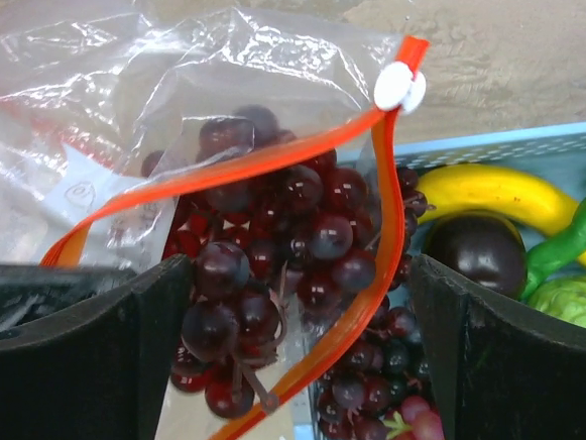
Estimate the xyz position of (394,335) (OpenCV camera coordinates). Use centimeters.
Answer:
(6.2, 7.0, 23.9)

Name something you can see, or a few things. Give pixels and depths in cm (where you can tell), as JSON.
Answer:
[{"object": "dark round fruit", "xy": [478, 252], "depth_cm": 22.8}, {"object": "orange zipper", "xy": [277, 155]}, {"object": "banana", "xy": [498, 191], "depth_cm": 24.5}, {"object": "green pepper", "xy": [579, 228], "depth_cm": 22.5}]

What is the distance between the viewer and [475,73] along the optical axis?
280 millimetres

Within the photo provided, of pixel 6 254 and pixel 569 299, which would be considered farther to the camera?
pixel 569 299

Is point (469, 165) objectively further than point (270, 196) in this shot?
Yes

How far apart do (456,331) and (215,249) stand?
3.43 inches

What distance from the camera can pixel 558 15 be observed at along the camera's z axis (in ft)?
0.90

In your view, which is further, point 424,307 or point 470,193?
point 470,193

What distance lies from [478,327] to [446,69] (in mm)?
242

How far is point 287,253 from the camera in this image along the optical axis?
0.553 ft

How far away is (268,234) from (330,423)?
0.13 meters

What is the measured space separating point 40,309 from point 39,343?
2.49 inches

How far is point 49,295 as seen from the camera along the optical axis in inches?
4.89

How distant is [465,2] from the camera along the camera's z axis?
279 millimetres

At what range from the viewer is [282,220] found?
167mm

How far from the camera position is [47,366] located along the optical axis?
0.07 meters

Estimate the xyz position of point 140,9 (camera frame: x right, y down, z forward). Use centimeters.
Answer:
(-11.3, -15.7, 29.6)

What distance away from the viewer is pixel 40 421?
0.07 metres
